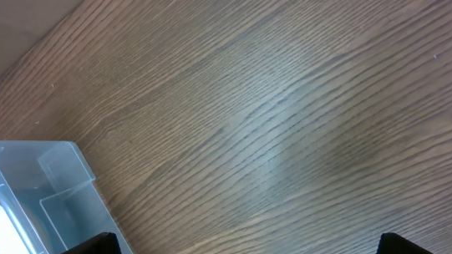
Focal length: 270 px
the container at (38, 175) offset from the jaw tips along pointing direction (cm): 23
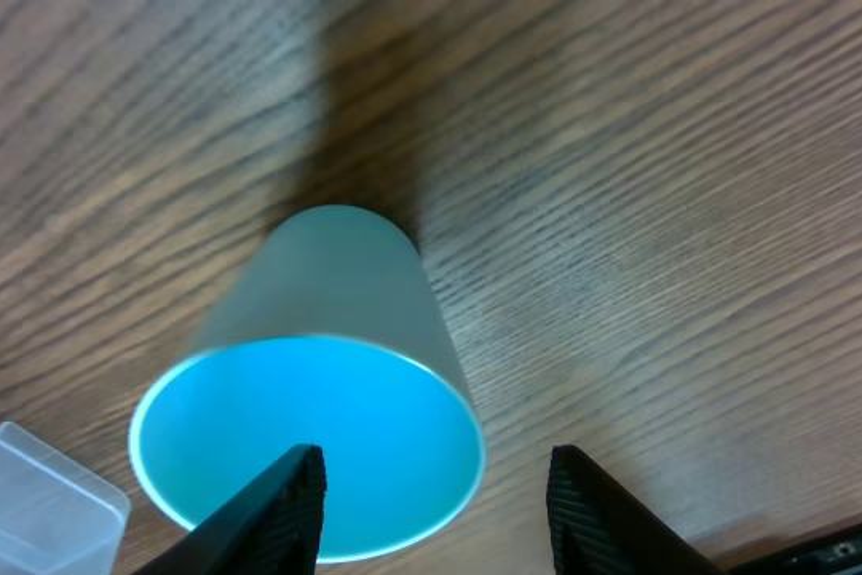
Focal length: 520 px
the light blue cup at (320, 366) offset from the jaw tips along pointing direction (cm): 8
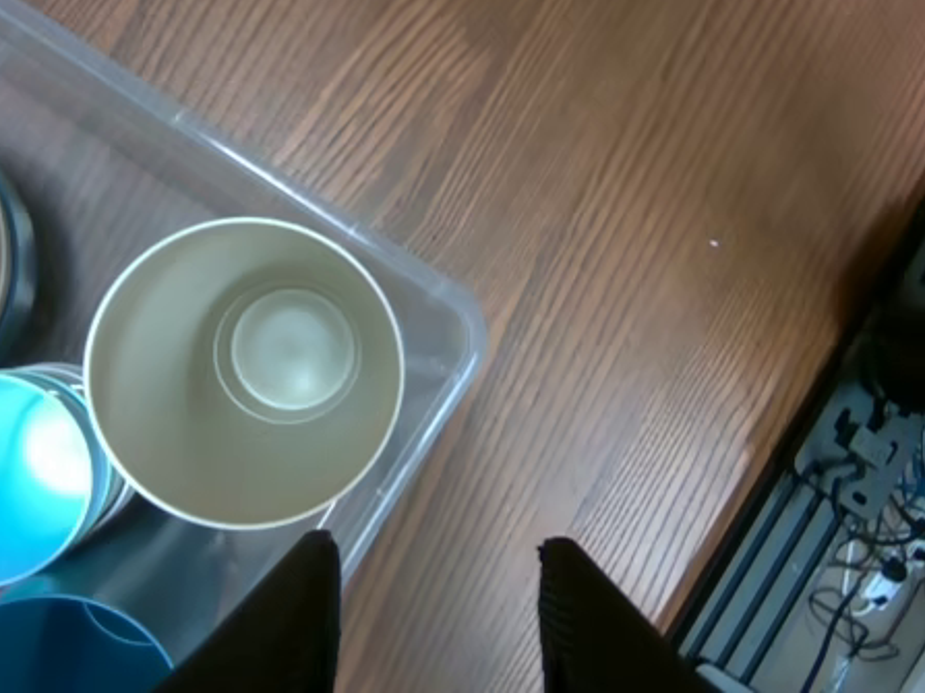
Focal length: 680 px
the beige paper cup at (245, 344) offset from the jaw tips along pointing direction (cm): 27
